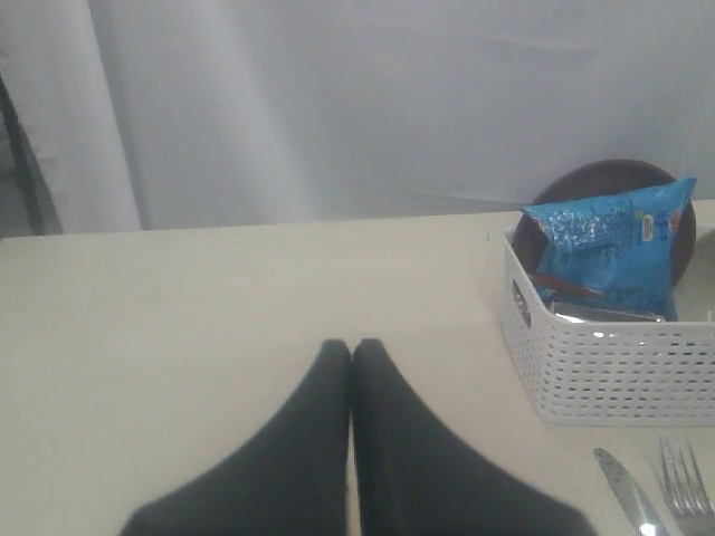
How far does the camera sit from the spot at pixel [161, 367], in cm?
43.6 cm
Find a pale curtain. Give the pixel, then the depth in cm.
[336, 101], 78.7 cm
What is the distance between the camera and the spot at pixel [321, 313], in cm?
50.1 cm
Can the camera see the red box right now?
no
